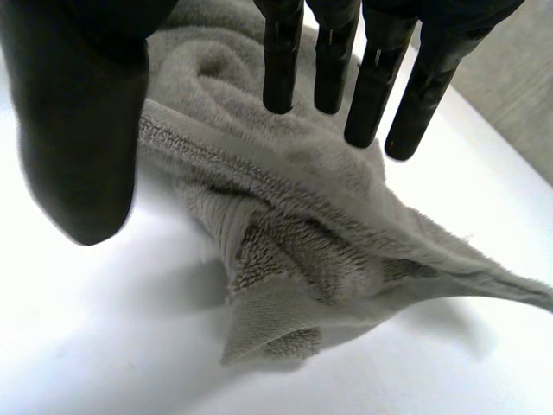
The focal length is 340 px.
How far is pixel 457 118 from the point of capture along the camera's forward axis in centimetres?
57.9

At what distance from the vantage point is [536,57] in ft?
1.828

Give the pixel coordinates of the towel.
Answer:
[302,233]

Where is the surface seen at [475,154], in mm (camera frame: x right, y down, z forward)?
(309, -77, 516)

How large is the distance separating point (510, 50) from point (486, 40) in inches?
1.92

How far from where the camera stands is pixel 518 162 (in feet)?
1.840

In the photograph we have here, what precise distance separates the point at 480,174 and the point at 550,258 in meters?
0.137

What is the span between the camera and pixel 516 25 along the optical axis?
575mm

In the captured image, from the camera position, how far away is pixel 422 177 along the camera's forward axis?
434 mm

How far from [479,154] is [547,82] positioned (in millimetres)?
179

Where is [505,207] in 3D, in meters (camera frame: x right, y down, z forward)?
(0.313, 0.003, 0.456)

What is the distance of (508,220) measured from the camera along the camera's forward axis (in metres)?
0.441

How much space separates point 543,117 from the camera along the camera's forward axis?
1.826 ft

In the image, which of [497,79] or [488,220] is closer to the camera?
[488,220]

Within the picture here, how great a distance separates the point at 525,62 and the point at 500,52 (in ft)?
0.155

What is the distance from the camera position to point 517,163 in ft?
1.822
